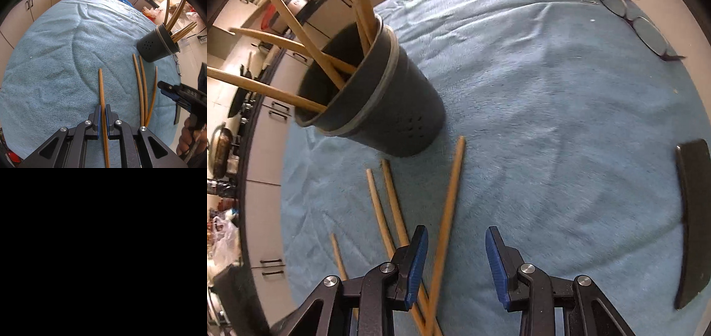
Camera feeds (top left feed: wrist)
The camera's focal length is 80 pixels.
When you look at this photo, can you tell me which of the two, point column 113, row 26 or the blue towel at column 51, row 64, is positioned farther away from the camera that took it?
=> point column 113, row 26
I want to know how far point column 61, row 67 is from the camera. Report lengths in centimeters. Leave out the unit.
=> 11.4
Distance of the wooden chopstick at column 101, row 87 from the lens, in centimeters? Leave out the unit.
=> 12.9
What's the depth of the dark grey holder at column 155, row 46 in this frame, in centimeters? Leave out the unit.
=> 13.2
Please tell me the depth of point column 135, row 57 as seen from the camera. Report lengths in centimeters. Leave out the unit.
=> 16.6
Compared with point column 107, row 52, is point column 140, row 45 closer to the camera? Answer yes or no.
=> No
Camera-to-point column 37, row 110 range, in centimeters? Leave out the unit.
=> 9.0
